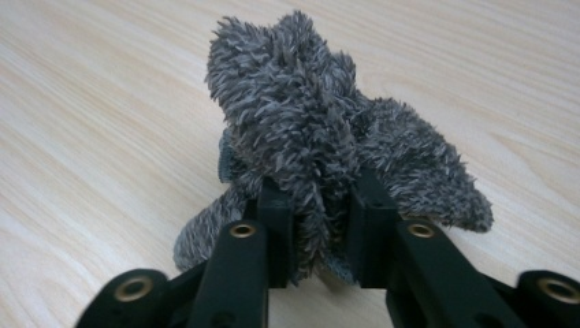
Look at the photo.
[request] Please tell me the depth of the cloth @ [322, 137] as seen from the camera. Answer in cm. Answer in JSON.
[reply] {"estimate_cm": 7.8}
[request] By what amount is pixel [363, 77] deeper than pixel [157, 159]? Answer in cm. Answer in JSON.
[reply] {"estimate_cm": 2.9}
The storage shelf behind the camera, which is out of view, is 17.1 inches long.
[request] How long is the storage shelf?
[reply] The storage shelf is 17.1 inches long.
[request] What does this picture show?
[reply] A bunched-up, fuzzy grey cloth-like item is between the black jaws of a gripper, above a light wood-grain surface.
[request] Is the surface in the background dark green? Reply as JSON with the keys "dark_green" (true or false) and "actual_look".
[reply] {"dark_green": false, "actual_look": "light wood grain"}
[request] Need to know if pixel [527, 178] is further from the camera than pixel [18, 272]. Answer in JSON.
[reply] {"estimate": true}
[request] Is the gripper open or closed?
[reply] Closed on the fuzzy item
